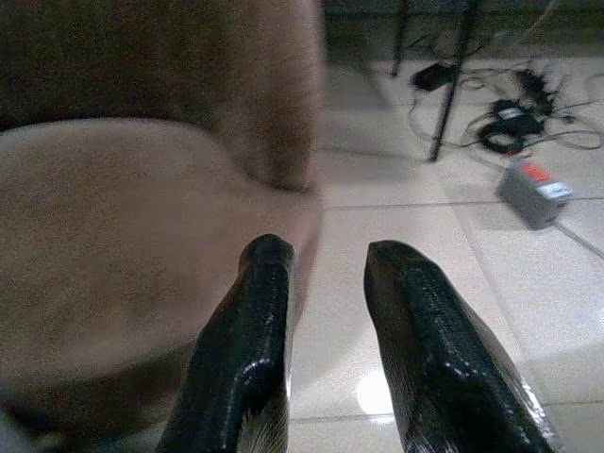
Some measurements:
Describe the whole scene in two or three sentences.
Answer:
The view is low over a shiny, pale tiled floor, with two dark gripper fingers reaching in from the bottom. A large, blurry brown piece that looks like upholstered furniture fills the left side. At the upper right are thin dark legs, a jumble of black cables and adapters, and a small grey block with a red-orange and white label.
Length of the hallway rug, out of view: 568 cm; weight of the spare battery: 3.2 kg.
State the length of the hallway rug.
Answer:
568 cm
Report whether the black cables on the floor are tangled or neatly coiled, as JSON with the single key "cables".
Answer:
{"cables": "tangled"}
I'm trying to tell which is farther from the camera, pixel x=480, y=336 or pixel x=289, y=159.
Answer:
pixel x=289, y=159
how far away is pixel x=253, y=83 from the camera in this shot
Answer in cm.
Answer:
50.9
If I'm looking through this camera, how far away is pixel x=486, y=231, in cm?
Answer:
101.6
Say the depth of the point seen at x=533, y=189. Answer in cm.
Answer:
98.0
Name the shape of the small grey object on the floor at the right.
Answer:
A rectangular block
